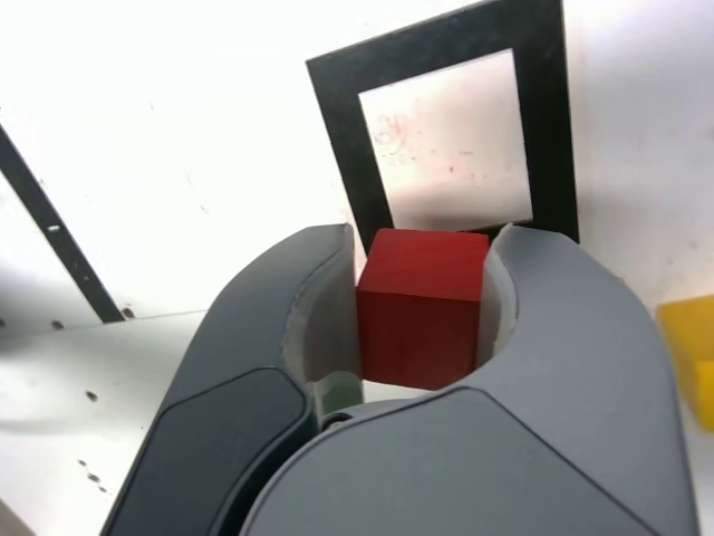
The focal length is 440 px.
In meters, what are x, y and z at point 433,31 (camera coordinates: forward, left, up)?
(0.165, -0.031, 0.090)

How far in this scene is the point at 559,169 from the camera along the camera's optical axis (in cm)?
18.0

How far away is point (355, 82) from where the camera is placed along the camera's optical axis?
0.180m

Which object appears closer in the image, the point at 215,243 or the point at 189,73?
the point at 189,73

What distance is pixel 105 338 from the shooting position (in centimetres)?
29.3

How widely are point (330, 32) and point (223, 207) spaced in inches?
3.88

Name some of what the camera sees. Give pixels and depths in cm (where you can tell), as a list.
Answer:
- red cube (421, 299)
- thin black strip (50, 229): 25.5 cm

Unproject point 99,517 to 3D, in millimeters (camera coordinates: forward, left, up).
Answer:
(429, 252, -247)

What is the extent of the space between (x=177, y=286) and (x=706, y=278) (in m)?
0.267

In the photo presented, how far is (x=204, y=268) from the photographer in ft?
0.803

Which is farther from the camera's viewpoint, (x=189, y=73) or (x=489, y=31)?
(x=189, y=73)

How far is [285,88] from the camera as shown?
18.8 centimetres

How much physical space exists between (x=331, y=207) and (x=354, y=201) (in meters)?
0.012

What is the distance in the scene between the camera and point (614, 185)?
17.8 cm

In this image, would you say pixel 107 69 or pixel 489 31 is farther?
pixel 107 69

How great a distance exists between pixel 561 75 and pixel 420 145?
0.059 m

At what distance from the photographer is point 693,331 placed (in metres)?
0.182

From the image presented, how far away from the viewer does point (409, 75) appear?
0.573 feet
